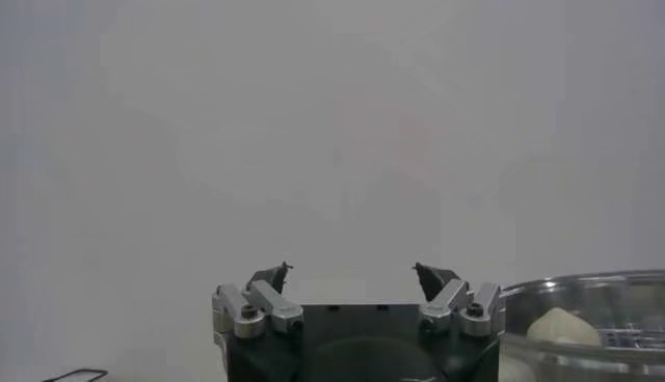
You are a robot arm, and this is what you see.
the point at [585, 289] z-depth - 46 cm
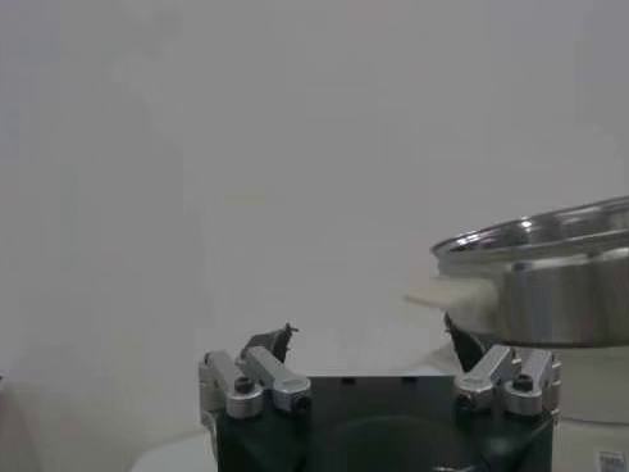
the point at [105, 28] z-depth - 63 cm
